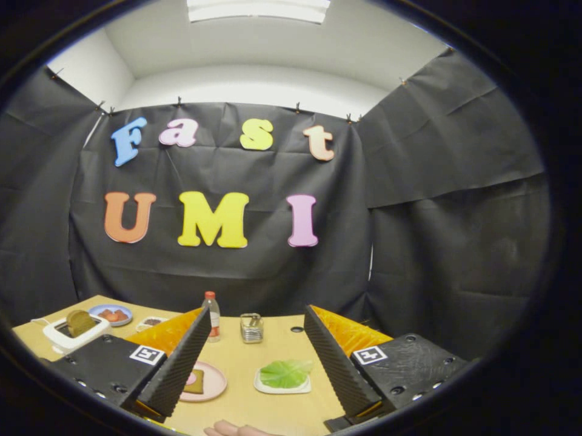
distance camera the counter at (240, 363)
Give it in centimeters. 40.7
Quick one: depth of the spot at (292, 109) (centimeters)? 114.9
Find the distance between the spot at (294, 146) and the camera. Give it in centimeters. 110.6
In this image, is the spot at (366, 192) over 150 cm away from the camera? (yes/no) no
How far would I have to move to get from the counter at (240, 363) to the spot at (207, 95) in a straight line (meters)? 1.662
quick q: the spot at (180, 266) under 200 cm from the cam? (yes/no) yes
